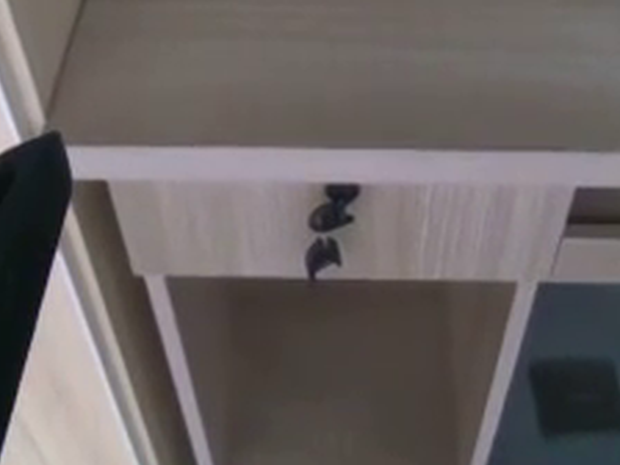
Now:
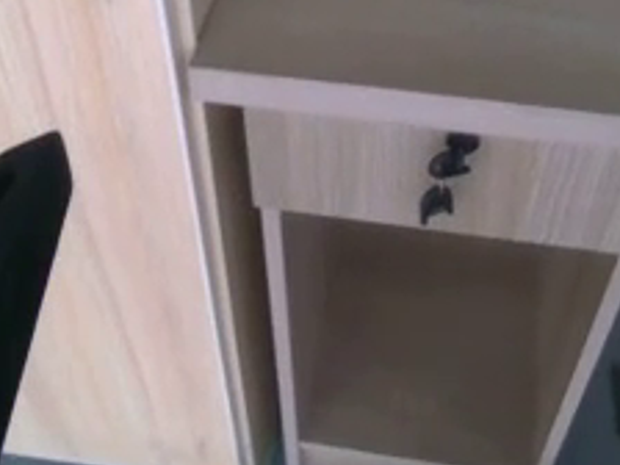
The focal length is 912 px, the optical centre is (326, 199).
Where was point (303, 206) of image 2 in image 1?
[186, 269]
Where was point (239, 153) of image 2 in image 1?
[109, 226]
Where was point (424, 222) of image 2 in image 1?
[313, 274]
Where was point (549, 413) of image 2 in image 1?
[470, 433]
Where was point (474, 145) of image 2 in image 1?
[354, 194]
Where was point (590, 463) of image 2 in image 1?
out of view
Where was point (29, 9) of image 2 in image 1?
out of view
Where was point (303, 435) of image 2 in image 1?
out of view
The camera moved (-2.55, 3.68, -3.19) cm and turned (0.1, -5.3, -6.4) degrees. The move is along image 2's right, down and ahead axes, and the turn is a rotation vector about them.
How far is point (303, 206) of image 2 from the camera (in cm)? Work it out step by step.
Same point in image 1: (186, 269)
Lens distortion: small
Without the rotation = (186, 269) rotated by (-0.1, 5.3, 6.4) degrees = (264, 259)
Disparity in y = 259 − 206 = 53 px
Pixels from centre = 259 − 199 = 60 px
Depth = (focal length × move down − pixels from centre × move ahead) / disparity = (912 × 3.68 − 60 × (-3.19)) / 53 = (3356.16 − (-191.4)) / 53 = 3547.56 / 53 = 66.9 cm
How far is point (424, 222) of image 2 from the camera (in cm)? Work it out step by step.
Same point in image 1: (313, 274)
Lens distortion: small
Without the rotation = (313, 274) rotated by (-0.1, 5.3, 6.4) degrees = (389, 279)
Disparity in y = 279 − 222 = 57 px
Pixels from centre = 279 − 199 = 80 px
Depth = (focal length × move down − pixels from centre × move ahead) / disparity = (912 × 3.68 − 80 × (-3.19)) / 57 = (3356.16 − (-255.2)) / 57 = 3611.36 / 57 = 63.4 cm
